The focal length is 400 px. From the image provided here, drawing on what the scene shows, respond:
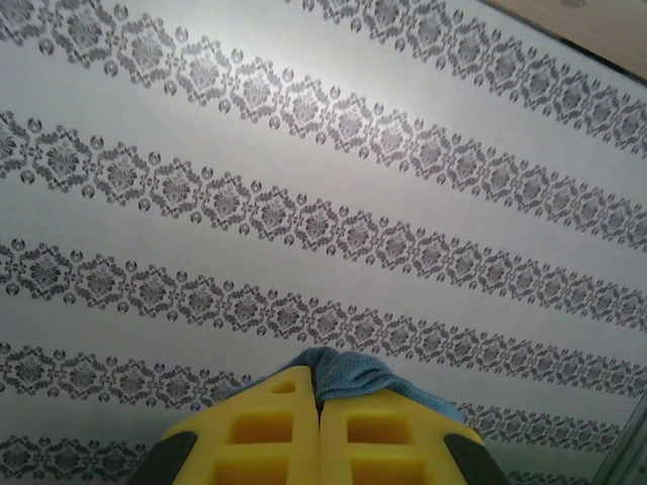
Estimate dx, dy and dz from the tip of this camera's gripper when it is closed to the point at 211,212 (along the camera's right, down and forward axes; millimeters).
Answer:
(-128, -75, 390)

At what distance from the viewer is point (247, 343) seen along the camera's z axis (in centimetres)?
54.9

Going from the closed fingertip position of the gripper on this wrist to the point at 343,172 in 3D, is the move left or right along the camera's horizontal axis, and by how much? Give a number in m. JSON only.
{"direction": "right", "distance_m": 0.033}

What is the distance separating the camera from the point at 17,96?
39.9cm

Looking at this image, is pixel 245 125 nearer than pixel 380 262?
Yes

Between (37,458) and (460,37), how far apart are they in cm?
77.6

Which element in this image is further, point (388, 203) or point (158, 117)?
point (388, 203)

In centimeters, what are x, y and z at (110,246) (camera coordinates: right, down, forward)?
(-24.3, 0.0, 46.7)

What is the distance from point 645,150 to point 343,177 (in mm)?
486

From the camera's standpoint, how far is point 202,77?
17.15 inches

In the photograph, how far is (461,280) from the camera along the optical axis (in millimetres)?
602

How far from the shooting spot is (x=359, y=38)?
46.3 cm

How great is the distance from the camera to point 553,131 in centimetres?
56.1

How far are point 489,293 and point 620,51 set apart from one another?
315.8 cm

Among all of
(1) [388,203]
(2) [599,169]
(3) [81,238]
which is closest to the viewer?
(3) [81,238]

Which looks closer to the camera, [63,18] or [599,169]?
[63,18]

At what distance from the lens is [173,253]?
1.600 ft

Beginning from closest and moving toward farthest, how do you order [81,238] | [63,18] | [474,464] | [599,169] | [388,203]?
[474,464]
[63,18]
[81,238]
[388,203]
[599,169]

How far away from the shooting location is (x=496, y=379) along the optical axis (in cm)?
68.0

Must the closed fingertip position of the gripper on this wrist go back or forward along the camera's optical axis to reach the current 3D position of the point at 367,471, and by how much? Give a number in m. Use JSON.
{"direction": "back", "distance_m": 0.034}

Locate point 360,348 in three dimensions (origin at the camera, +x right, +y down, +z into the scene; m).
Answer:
(0.065, 0.153, 0.596)

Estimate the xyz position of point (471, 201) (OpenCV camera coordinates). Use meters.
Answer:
(0.220, -0.063, 0.565)

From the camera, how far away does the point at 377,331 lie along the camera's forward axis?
1.950 feet

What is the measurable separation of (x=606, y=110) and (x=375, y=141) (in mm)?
356

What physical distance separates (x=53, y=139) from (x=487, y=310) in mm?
631

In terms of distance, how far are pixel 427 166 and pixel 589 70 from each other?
26.8cm

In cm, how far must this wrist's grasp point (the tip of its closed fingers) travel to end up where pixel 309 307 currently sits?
46.5
